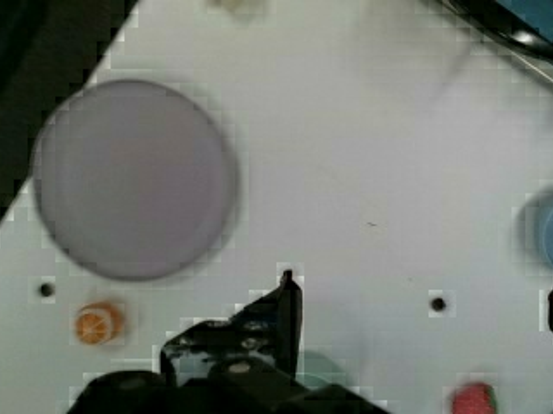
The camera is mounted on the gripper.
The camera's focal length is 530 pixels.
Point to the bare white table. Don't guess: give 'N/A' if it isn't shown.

(377, 173)

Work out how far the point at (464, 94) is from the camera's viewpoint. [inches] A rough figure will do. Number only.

21

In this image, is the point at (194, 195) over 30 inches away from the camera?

no

